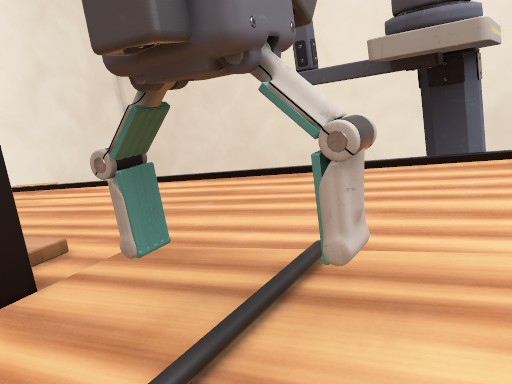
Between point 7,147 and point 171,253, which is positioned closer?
point 171,253

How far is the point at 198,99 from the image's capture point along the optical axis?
3950mm

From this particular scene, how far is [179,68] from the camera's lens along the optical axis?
188mm

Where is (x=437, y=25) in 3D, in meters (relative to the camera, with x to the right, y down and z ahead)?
(0.235, -0.215, 0.625)

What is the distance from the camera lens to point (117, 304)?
278 mm

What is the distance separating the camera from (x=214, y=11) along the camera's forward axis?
170 mm

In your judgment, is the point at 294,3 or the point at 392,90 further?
the point at 392,90

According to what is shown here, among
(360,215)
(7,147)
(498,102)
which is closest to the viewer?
(360,215)

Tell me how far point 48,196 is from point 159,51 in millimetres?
778

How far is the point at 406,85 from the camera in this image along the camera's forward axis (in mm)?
3136

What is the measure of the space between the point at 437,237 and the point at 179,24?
243 mm

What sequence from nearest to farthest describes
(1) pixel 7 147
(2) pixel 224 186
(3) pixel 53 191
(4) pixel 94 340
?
(4) pixel 94 340 → (2) pixel 224 186 → (3) pixel 53 191 → (1) pixel 7 147

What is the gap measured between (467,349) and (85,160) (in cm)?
410.2

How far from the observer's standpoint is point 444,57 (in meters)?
0.78

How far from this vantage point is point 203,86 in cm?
389.7

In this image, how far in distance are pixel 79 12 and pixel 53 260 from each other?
4.09m

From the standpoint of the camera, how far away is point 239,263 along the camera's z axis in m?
0.32

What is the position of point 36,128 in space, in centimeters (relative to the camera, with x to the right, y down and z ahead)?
(-163.9, -47.4, 361.2)

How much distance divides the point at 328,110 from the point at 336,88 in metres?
3.30

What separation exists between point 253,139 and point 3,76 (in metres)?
1.84

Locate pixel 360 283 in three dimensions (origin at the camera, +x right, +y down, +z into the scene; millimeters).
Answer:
(55, 48, 254)

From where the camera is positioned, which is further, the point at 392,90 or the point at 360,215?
the point at 392,90

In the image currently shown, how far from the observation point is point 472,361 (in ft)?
0.56
